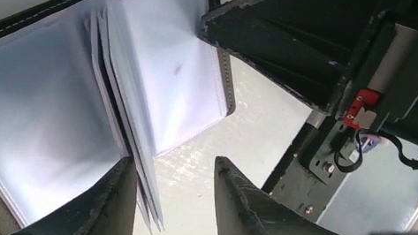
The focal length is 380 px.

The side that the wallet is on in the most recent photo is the left.
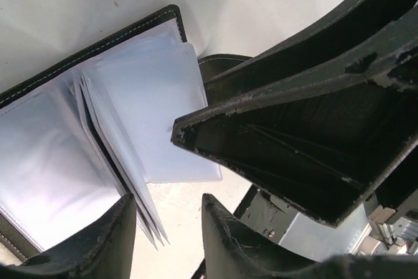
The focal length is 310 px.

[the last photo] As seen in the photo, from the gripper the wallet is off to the left.
